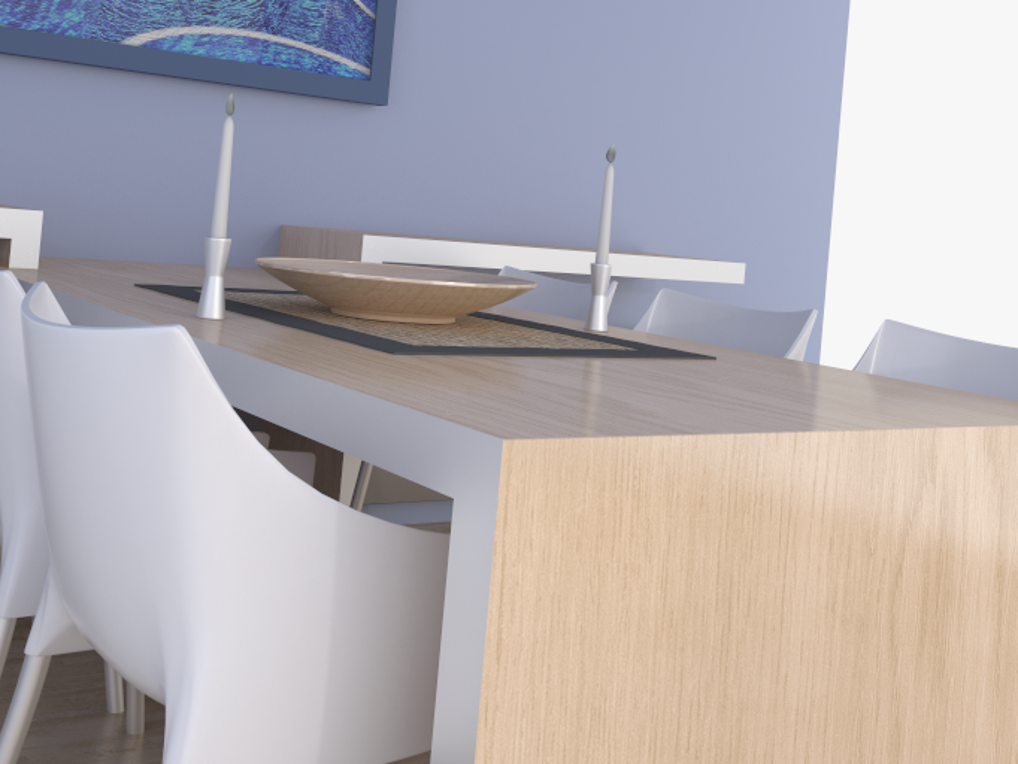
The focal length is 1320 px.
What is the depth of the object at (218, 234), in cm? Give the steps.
Edges: (234, 99), (208, 319)
Actual span ≈ 34.0 cm
Span in the image = √((234 − 208)² + (319 − 99)²) = 222 px
Depth = focal length × actual span ÷ span in the image = 1320 × 34.0 ÷ 222 = 202.2 cm
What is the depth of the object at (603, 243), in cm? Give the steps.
Edges: (609, 148), (596, 332)
Actual span ≈ 34.4 cm
Span in the image = √((609 − 596)² + (332 − 148)²) = 184 px
Depth = focal length × actual span ÷ span in the image = 1320 × 34.4 ÷ 184 = 246.8 cm
